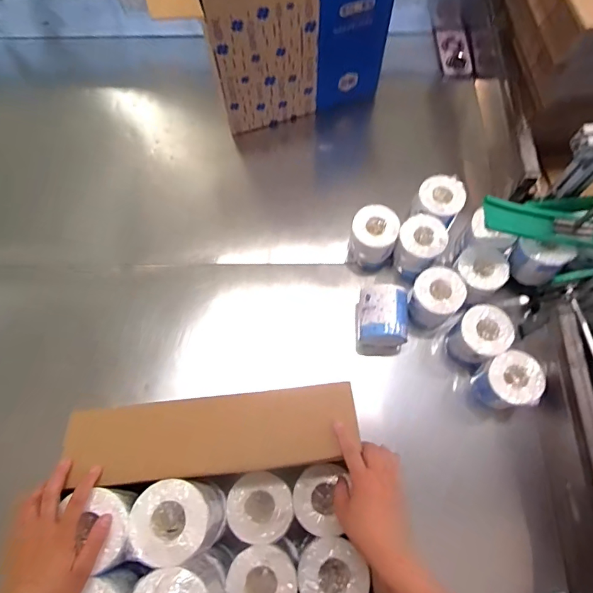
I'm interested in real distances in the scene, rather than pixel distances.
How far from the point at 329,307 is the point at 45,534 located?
668 mm

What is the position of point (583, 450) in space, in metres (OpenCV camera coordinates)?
(0.483, 0.259, 0.732)

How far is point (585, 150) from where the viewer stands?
777 millimetres

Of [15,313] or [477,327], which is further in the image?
[15,313]

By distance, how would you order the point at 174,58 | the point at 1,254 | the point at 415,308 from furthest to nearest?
the point at 174,58 > the point at 1,254 > the point at 415,308

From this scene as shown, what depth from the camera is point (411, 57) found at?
1.44 m

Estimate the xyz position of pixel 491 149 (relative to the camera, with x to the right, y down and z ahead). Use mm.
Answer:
(487, -367, 1085)

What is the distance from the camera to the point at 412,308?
36.73 inches

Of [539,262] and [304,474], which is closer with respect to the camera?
[304,474]

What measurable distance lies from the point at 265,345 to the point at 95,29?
1216 millimetres

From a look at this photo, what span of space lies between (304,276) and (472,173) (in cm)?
56.3

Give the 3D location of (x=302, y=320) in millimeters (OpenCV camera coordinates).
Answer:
(14, 55, 1008)

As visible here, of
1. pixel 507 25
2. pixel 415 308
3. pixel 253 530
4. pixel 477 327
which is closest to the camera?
pixel 253 530

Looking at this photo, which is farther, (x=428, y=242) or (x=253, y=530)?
(x=428, y=242)

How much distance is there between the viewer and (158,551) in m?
0.53

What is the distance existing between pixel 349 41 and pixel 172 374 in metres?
0.85

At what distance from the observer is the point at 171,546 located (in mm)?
523

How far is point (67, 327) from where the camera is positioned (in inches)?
54.60

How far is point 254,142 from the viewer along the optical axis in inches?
46.62

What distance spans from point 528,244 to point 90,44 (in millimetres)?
1490

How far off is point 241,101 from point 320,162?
37.0 cm

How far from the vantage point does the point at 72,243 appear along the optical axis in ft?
4.14

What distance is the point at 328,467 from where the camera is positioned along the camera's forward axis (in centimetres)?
63.4
